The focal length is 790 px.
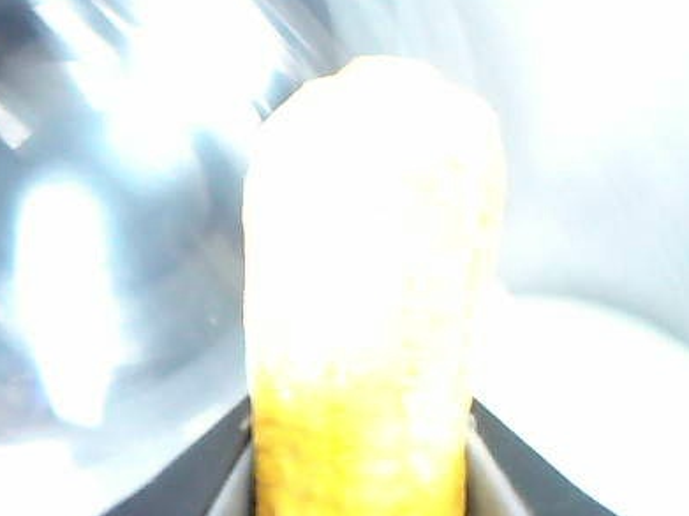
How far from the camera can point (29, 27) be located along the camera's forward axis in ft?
1.056

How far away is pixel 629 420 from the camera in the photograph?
34.3cm

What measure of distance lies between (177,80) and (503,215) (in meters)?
0.155

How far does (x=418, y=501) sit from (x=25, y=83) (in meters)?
0.285

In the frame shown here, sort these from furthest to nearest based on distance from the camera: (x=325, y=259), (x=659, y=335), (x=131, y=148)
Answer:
(x=659, y=335), (x=131, y=148), (x=325, y=259)

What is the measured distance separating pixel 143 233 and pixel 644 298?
222 mm

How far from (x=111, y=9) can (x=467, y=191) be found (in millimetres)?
262

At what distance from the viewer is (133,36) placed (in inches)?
12.80

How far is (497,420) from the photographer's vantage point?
0.120 meters

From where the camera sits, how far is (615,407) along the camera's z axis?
343 millimetres

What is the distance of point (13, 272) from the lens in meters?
0.323

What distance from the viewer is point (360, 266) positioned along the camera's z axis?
97 mm

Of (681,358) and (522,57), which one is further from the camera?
(522,57)

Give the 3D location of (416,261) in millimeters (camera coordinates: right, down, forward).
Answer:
(9, 0, 98)

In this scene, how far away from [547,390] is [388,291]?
0.867ft

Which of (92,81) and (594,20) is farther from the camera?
(594,20)

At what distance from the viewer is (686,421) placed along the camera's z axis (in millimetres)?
338

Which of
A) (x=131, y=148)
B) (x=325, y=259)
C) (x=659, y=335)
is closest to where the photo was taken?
(x=325, y=259)

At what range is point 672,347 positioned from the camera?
0.355 meters

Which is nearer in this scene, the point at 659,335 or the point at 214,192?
the point at 214,192

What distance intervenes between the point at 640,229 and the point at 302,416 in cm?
30.0

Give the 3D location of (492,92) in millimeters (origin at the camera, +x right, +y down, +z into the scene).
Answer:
(69, -78, 371)

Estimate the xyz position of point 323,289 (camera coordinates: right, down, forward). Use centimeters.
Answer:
(-0.3, 0.4, 9.8)
